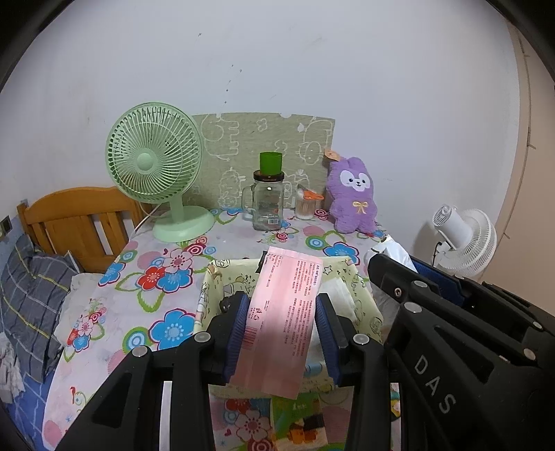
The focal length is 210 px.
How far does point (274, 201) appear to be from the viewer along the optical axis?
0.489 meters

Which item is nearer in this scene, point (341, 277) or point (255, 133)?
point (341, 277)

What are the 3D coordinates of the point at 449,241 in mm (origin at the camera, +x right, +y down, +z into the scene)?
(603, -2, 582)

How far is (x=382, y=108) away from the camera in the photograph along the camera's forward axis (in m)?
0.491

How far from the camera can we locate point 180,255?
0.427 metres

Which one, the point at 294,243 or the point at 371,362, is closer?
the point at 371,362

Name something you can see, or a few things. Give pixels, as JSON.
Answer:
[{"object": "yellow cartoon-print fabric bin", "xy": [368, 302]}]

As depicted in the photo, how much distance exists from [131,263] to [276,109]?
525mm

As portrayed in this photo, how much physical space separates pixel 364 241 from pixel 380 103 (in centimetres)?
41.8

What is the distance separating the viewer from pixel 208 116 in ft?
1.582

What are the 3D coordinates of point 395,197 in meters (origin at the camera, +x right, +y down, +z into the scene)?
(0.406, -0.159, 0.660)

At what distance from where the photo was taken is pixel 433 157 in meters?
0.578

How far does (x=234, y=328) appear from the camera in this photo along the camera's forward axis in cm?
8.7

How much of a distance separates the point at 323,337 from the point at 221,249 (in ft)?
1.290

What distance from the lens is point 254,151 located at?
0.553 m

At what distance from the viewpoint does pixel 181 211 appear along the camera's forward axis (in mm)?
502

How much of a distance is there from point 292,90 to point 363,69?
225 mm

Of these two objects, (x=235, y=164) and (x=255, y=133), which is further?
(x=235, y=164)
